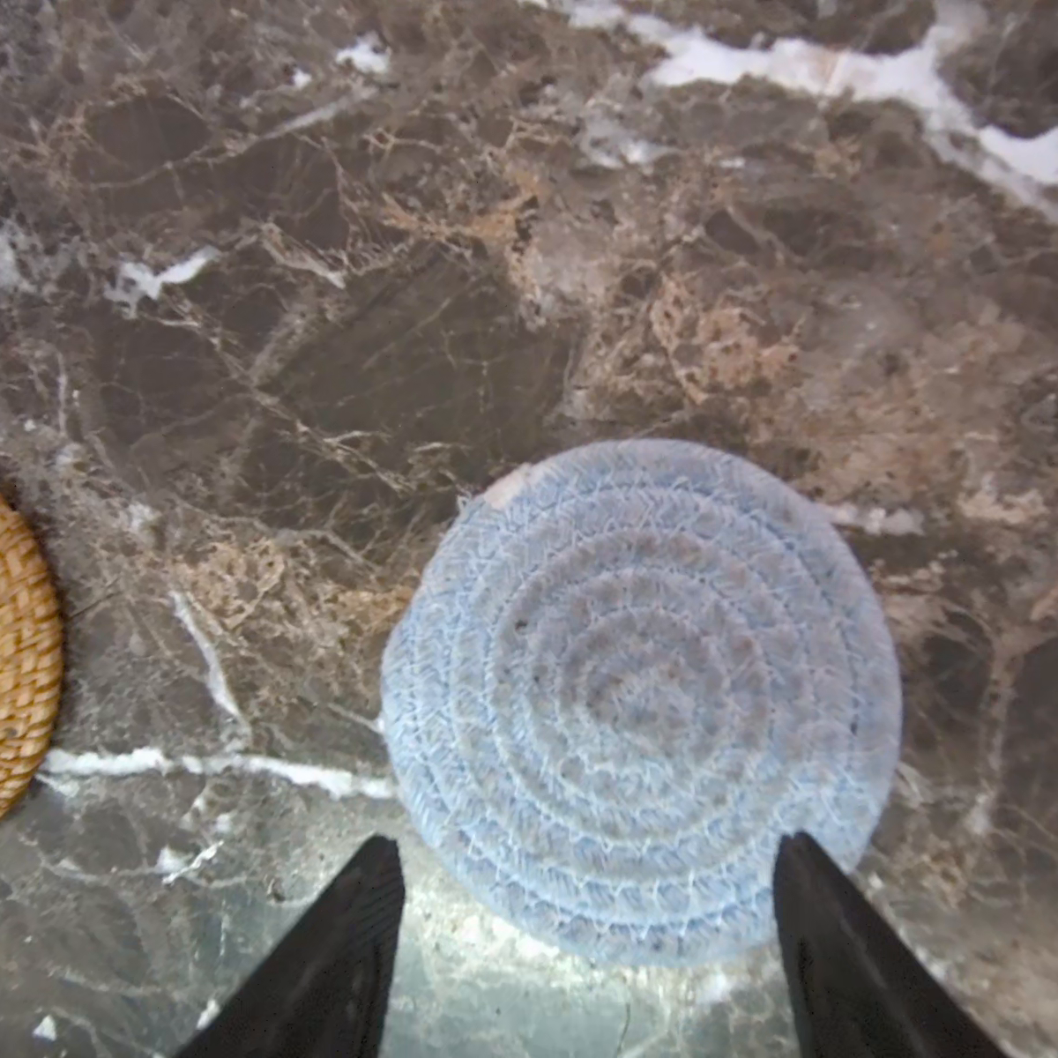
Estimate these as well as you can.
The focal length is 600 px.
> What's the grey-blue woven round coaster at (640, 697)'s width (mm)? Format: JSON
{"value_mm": 105}
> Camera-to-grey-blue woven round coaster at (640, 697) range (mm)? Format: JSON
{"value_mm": 125}
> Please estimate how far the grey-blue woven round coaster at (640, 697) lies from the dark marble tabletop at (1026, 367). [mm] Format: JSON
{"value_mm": 97}
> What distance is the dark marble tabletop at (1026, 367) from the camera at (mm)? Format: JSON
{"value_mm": 115}
